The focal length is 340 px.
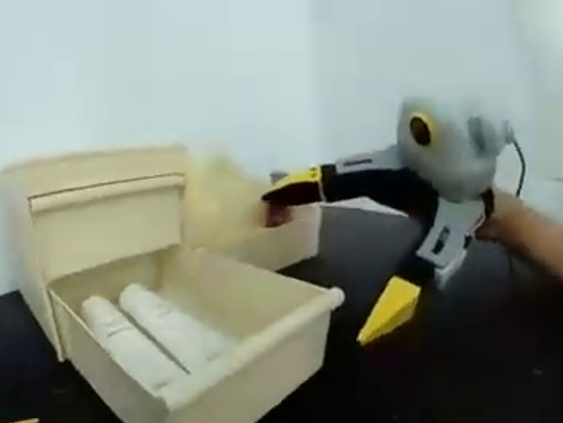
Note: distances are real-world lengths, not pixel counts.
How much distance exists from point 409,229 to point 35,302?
24.56 inches

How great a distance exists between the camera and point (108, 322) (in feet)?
0.668

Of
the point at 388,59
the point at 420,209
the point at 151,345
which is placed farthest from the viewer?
the point at 388,59

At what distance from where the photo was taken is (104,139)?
1.328 feet

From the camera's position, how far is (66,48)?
33.5 centimetres

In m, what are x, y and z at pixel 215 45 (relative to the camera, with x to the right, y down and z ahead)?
(-0.105, -0.302, 0.543)

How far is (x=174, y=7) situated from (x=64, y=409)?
1.831 feet

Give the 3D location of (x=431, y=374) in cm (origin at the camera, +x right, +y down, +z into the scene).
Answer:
(10.8, 10.6, 19.7)

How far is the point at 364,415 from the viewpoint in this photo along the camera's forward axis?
0.160 m

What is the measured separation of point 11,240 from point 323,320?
0.291m

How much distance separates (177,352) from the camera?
19.8 centimetres

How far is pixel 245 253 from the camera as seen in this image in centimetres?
34.1

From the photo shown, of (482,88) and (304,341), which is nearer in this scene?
(304,341)

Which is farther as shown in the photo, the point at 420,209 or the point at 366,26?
the point at 366,26

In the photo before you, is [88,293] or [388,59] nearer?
[88,293]

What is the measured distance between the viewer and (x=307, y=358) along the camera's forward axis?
0.613 ft

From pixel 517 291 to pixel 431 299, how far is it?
5.85 inches

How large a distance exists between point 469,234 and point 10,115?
0.469 metres

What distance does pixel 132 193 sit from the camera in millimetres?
232

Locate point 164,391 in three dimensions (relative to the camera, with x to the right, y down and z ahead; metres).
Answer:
(-0.041, 0.064, 0.103)

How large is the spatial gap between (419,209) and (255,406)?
207mm

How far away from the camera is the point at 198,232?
0.368m

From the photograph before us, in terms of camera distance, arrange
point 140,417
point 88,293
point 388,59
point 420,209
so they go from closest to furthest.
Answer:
point 140,417 < point 88,293 < point 420,209 < point 388,59
